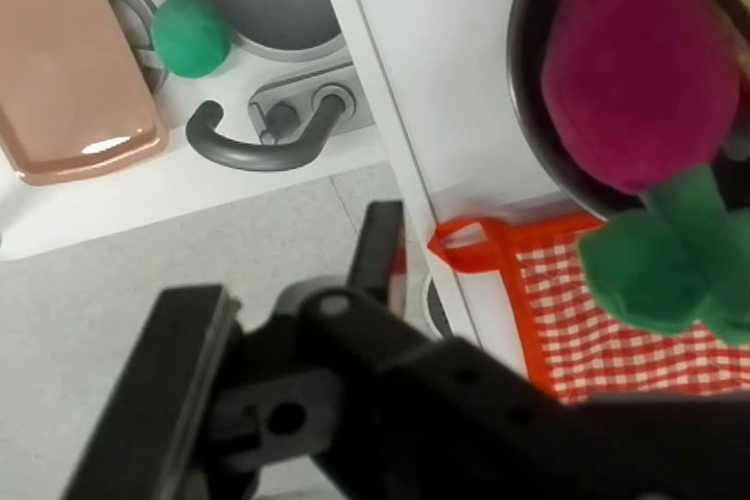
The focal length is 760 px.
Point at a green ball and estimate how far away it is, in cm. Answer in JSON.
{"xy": [190, 29], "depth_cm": 61.4}
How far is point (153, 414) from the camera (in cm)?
8.7
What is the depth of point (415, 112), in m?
0.276
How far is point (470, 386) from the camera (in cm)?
8.9
